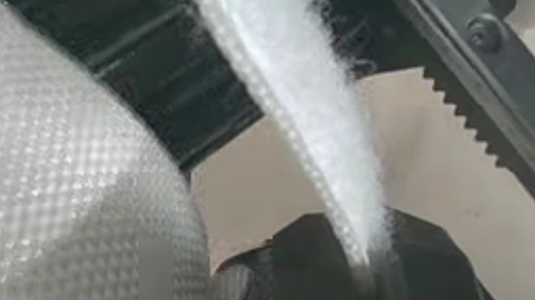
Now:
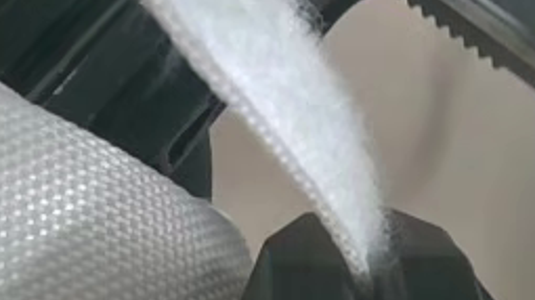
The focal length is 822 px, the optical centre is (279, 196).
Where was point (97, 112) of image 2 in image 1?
[134, 90]
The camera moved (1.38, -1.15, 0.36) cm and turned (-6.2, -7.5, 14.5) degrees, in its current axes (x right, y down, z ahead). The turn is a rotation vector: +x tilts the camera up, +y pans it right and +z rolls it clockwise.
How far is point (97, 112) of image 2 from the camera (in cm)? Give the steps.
Match in image 1: (134, 90)
Lens distortion: small
Without the rotation = (134, 90) rotated by (6.2, 7.5, -14.5) degrees = (207, 28)
Shift in x = 207 - 97 = 110 px
Pixels from centre = 207 - 279 = -72 px
Depth = (focal length * move right - pixels from centre * move ahead) / shift = (822 * 1.38 - (-72) * 0.36) / 110 = (1134.36 - (-25.92)) / 110 = 1160.28 / 110 = 10.5 cm
